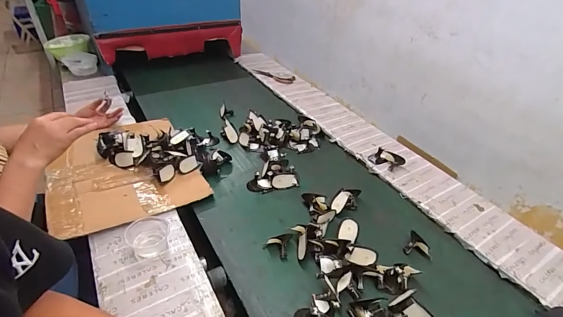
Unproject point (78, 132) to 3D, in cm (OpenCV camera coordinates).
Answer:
(-40.0, -5.2, 61.1)

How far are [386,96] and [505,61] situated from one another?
27.00 inches

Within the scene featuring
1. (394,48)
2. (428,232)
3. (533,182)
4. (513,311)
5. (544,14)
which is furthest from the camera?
(394,48)

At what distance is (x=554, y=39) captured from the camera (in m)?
1.288

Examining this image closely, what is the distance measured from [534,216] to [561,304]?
3.308 feet

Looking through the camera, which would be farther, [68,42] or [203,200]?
[68,42]

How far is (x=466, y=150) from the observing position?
66.83 inches

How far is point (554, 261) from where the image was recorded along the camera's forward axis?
73.3cm

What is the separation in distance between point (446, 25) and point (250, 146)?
1260mm

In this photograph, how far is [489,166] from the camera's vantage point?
1603 mm

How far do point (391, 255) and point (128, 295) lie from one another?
0.579m

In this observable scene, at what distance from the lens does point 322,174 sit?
95.9 centimetres

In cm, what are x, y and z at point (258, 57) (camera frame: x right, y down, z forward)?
(-12.4, -54.7, 167.7)

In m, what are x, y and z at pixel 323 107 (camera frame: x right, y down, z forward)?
(0.175, -0.211, 1.282)

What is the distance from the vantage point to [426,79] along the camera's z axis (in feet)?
5.838

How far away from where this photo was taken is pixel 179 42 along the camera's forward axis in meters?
1.477

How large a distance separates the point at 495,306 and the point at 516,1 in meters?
1.321

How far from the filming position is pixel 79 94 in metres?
1.309

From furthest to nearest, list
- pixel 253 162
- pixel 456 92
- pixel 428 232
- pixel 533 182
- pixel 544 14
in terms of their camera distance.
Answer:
1. pixel 456 92
2. pixel 533 182
3. pixel 544 14
4. pixel 253 162
5. pixel 428 232

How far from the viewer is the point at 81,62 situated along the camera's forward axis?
1386 mm

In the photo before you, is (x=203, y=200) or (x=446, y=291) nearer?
(x=446, y=291)

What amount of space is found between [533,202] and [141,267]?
1.685m

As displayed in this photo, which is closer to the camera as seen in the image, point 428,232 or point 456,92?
point 428,232
